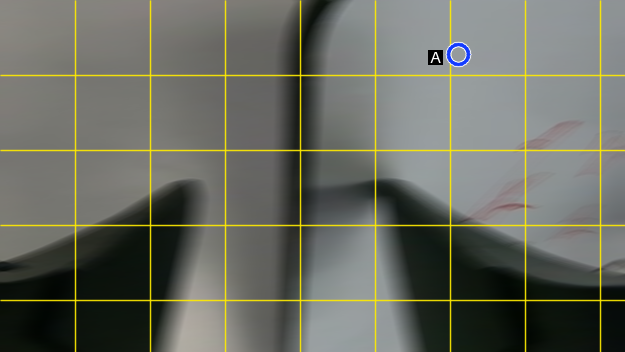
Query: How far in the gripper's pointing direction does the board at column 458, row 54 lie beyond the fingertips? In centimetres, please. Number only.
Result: 2.2
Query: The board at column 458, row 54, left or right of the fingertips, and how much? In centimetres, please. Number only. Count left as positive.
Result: -5.4
